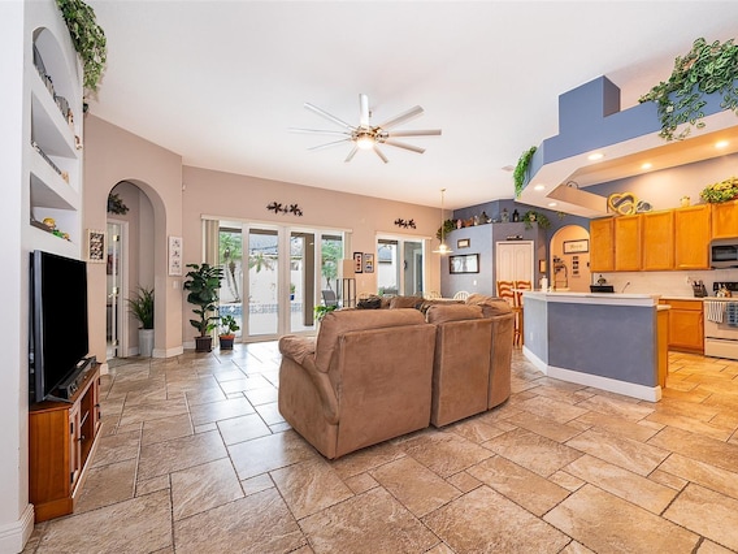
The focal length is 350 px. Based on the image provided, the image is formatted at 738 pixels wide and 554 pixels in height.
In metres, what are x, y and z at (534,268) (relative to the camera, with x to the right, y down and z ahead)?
(3.89, -0.20, 7.99)

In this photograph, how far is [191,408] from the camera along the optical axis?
11.2 ft

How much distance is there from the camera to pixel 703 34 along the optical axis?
2.56m

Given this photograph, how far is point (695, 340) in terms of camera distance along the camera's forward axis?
5.16m

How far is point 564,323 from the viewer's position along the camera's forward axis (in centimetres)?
410

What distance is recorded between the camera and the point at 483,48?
2.84m

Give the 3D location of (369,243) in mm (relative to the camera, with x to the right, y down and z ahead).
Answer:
(33, -776, 8221)

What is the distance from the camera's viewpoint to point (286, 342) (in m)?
2.82

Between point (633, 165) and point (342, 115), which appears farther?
point (633, 165)

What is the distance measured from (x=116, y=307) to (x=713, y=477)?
7056mm

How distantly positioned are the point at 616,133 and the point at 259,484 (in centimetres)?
404

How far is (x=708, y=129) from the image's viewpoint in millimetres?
2808

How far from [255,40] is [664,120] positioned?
346 centimetres

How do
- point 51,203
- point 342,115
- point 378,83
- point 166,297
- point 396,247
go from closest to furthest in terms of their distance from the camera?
point 51,203
point 378,83
point 342,115
point 166,297
point 396,247

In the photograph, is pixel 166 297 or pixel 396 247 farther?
pixel 396 247

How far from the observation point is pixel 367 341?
2.34 meters

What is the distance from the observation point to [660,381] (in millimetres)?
3550

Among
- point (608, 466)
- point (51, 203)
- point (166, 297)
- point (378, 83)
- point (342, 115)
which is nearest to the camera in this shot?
point (608, 466)

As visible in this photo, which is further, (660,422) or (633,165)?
(633,165)

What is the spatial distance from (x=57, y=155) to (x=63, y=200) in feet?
1.67

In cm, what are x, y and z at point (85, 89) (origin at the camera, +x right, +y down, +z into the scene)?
(-260, -173, 337)

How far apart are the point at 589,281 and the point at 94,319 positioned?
9455 millimetres

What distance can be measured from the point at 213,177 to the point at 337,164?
2.29 m
